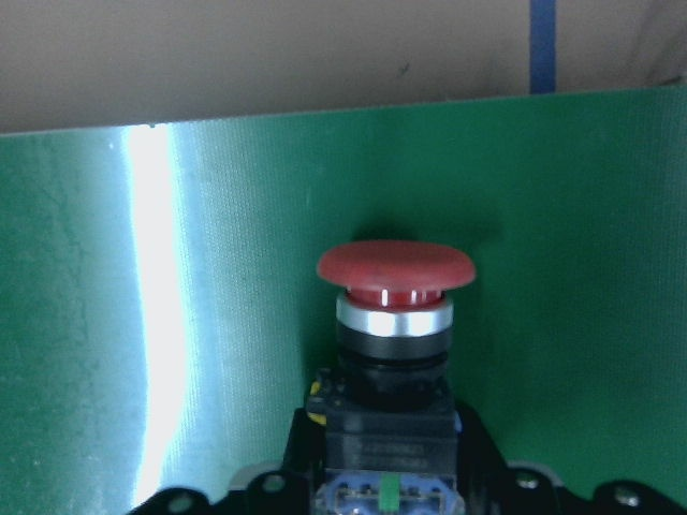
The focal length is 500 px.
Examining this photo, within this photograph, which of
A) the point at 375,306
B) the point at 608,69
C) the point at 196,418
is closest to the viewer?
the point at 375,306

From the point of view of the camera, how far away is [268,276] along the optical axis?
0.15m

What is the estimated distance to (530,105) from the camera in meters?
0.14

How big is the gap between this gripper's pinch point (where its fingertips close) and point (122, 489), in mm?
86

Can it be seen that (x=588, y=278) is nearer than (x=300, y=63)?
Yes

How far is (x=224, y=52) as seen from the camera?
21.0 centimetres

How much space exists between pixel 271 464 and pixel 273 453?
0.103 ft

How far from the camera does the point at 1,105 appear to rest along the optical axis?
21.8cm

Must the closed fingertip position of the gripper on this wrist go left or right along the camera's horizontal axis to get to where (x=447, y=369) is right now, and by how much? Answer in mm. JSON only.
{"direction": "right", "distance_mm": 19}

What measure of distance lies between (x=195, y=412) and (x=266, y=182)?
75 mm

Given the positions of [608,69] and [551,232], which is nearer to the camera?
[551,232]

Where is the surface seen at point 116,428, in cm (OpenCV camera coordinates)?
(-7.3, 5.4, 15.8)

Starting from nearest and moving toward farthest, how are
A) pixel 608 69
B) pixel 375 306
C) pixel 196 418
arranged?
pixel 375 306, pixel 196 418, pixel 608 69

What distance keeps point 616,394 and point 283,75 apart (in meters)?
0.17

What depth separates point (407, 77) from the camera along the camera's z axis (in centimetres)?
20.6

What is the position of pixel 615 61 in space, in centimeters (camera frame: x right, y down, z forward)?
(10.8, -7.9, 20.0)

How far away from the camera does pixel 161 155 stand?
0.15 meters

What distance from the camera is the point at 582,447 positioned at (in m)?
0.15

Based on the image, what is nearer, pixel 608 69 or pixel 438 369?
pixel 438 369

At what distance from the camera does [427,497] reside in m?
0.13

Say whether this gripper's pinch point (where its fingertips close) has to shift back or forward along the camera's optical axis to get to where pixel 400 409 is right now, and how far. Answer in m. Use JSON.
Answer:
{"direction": "back", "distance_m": 0.028}

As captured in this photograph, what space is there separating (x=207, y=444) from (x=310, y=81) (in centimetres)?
14.5

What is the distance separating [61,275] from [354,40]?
0.14 meters

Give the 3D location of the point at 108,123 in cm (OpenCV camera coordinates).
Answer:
(-10.3, -5.8, 21.6)

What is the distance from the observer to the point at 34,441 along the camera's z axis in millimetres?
160

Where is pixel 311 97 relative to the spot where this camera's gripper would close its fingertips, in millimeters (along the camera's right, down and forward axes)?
(-26, -125, 50)

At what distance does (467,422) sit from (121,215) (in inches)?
4.66
